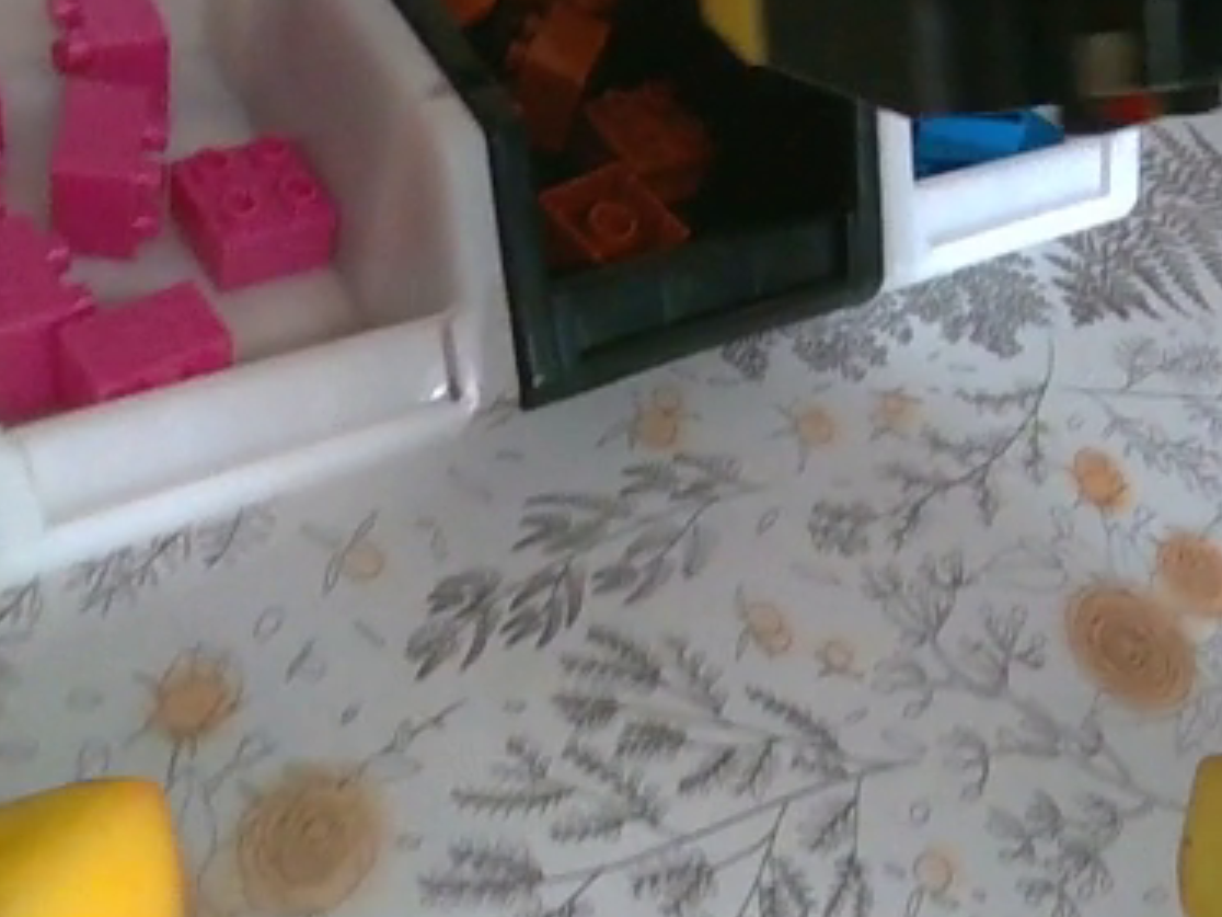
Q: Which is horizontally closer to the image's right edge, the pink lego located at (254,211) or the orange lego located at (638,123)?
A: the orange lego
Q: To slide the orange lego located at (638,123) away from the pink lego located at (254,211), which way should I push it, right or left, from the camera's view?
A: right
